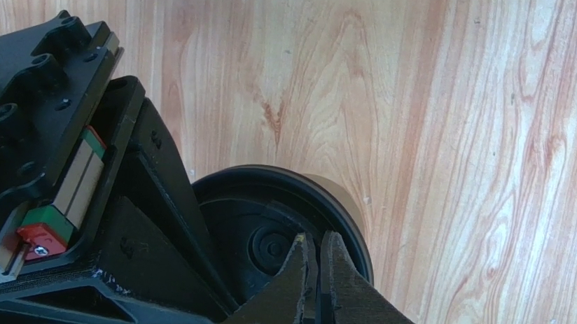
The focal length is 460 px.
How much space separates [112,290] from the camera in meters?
0.095

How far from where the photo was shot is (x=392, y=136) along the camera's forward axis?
0.784 ft

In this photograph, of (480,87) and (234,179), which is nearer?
(234,179)

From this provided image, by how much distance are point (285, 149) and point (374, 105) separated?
0.182ft

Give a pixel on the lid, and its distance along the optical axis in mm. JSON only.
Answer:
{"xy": [274, 233], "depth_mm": 157}

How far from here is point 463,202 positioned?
0.764 feet

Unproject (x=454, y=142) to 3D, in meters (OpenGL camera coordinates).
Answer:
(0.086, 0.010, -0.230)

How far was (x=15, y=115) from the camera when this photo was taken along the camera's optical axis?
93mm

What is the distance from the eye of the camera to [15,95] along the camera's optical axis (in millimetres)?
104

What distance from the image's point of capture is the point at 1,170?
88mm

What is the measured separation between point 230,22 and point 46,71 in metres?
0.161

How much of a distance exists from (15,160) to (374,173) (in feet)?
0.603

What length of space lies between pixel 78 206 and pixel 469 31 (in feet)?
0.649

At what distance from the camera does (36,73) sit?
0.107 m

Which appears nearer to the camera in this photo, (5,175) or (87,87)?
(5,175)

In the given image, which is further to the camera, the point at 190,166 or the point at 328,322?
the point at 190,166

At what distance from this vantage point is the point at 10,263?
0.081 metres

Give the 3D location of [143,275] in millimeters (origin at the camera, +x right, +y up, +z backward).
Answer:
(-33, -26, -105)
